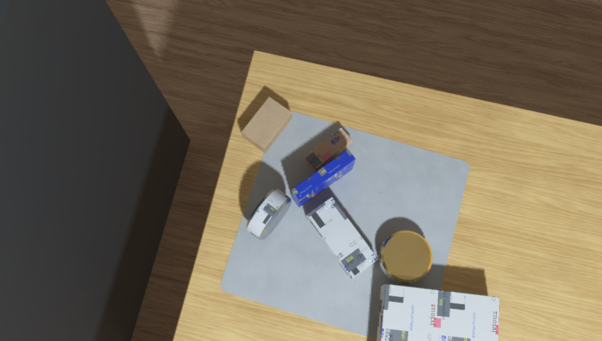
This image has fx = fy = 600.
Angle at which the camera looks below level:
76°
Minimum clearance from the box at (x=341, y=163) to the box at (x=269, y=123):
9.3 centimetres
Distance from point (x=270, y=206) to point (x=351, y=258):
15.9 centimetres
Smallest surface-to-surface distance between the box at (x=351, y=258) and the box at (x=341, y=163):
2.2 centimetres
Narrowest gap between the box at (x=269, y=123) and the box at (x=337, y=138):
6.2 centimetres
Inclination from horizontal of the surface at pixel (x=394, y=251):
0°
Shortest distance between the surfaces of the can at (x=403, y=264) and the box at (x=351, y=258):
0.5 centimetres
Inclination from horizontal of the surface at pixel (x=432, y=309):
0°
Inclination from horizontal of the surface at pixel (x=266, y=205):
6°
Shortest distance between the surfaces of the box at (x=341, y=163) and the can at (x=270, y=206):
0.6 centimetres
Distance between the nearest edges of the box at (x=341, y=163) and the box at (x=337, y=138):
1.4 centimetres
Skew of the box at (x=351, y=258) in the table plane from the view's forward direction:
35°
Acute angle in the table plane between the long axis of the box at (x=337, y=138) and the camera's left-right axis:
40°
